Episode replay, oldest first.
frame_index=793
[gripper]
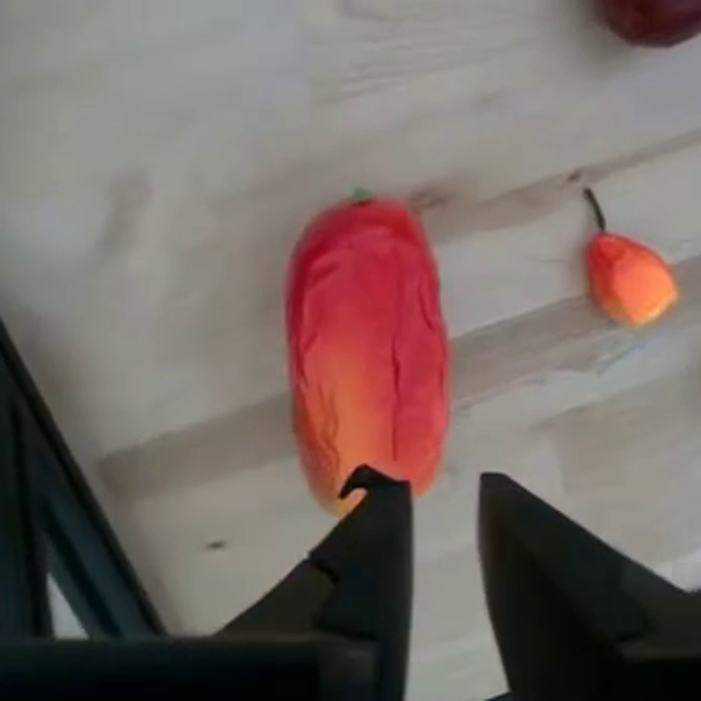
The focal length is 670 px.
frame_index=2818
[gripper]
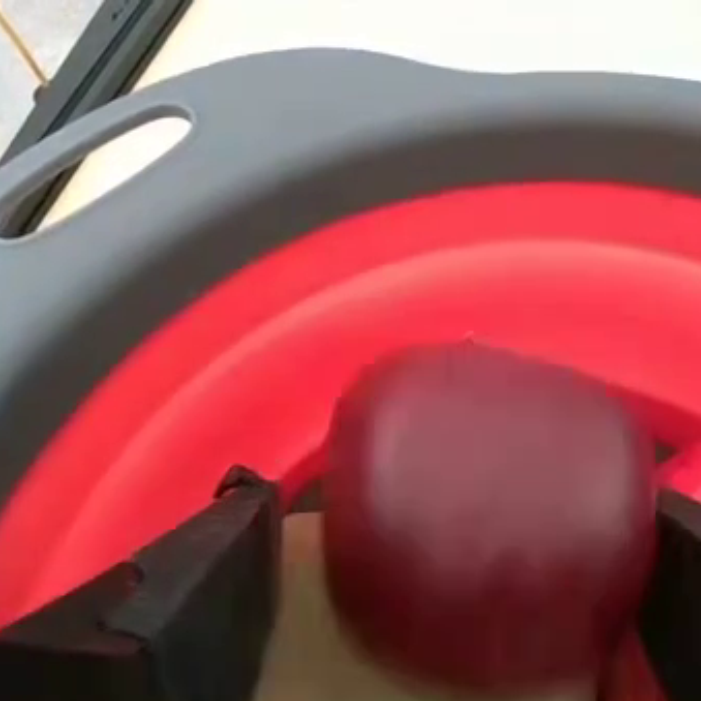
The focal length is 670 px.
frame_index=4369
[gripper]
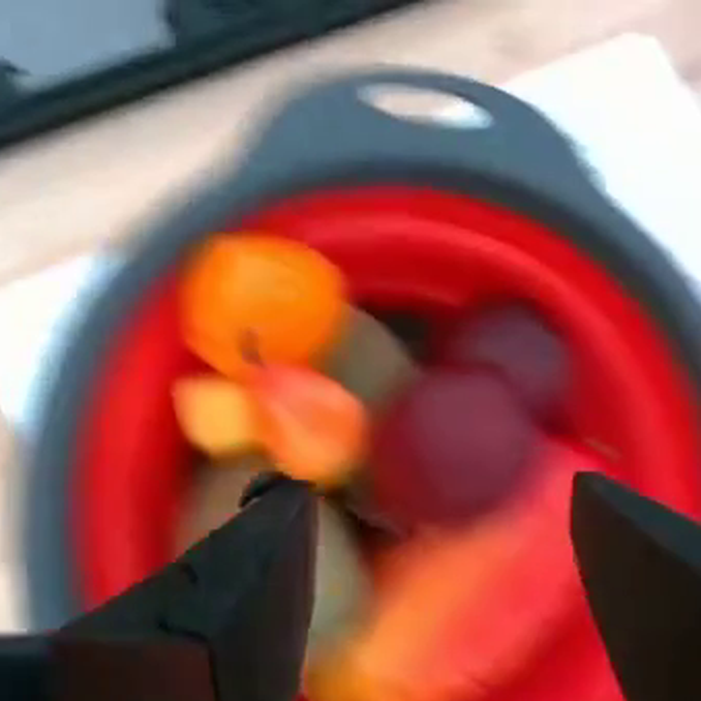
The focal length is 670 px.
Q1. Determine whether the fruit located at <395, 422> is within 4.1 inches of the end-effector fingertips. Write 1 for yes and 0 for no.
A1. 1

